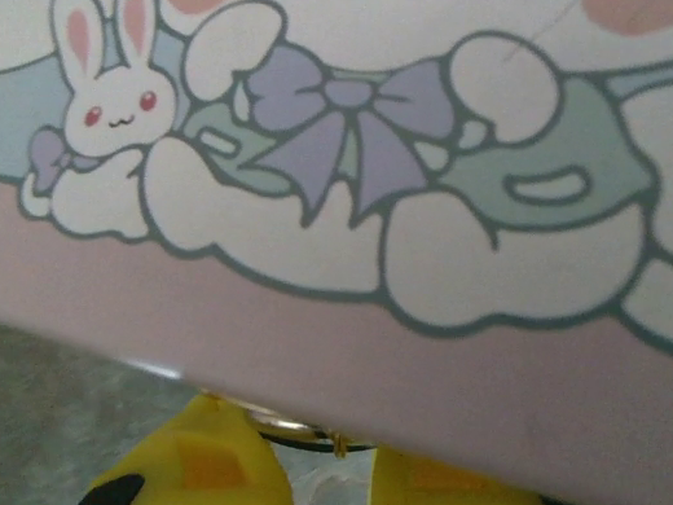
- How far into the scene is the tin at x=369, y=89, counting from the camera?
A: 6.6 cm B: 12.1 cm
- A
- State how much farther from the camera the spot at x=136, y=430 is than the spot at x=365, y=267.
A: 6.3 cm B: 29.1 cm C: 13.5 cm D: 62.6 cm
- C
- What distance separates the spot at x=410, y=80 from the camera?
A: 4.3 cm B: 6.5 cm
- B
